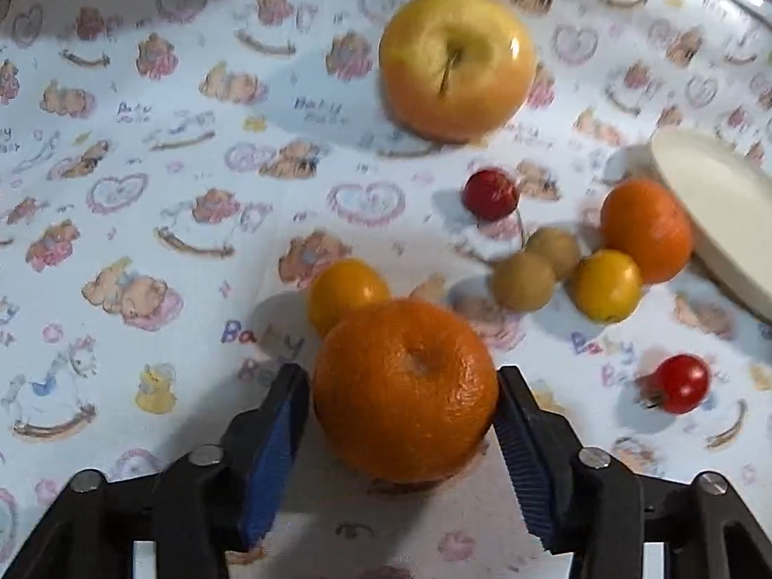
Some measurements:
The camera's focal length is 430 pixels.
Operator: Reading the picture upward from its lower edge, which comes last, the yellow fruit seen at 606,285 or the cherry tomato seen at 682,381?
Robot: the yellow fruit
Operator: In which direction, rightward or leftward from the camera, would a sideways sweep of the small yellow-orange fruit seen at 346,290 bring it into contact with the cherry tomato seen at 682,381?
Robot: rightward
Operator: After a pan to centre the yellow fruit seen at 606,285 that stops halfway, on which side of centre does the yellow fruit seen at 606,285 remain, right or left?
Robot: right
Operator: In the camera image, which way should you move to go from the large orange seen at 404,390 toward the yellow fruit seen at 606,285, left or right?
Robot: right
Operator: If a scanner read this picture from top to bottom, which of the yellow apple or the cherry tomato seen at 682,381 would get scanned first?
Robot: the yellow apple
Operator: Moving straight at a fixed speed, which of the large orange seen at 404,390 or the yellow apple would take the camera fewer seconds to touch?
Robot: the large orange
